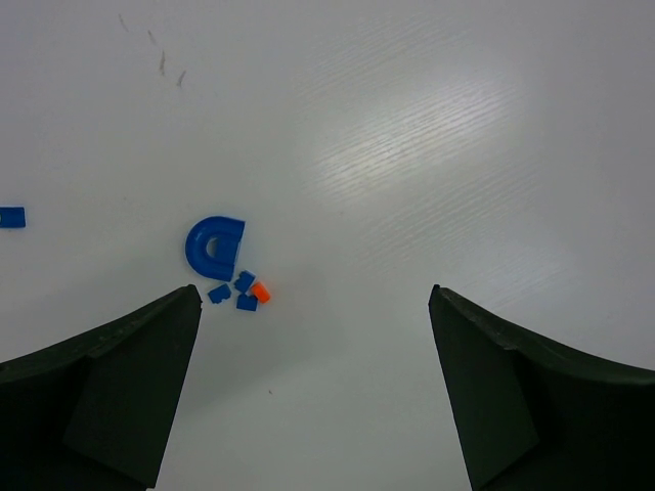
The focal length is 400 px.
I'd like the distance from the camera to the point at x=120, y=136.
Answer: 303 millimetres.
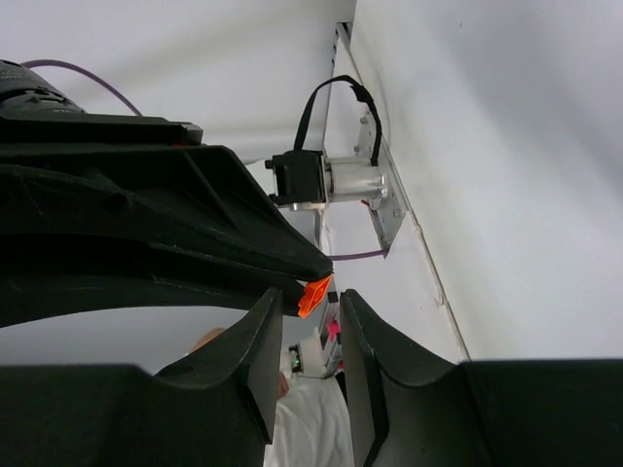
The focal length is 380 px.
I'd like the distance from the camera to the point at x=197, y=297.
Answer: 151 millimetres.
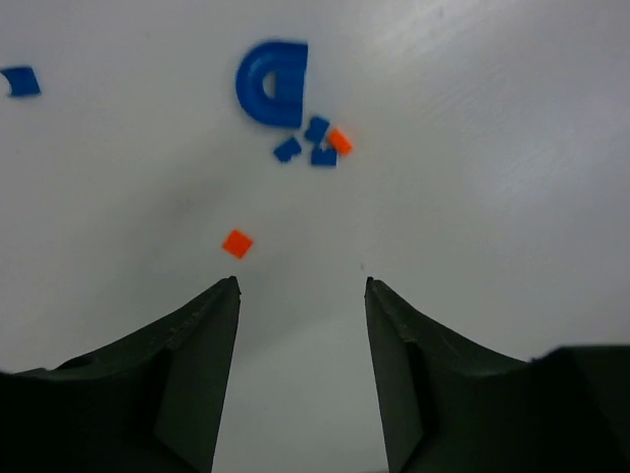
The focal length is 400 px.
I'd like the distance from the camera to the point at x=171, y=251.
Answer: 276 millimetres.
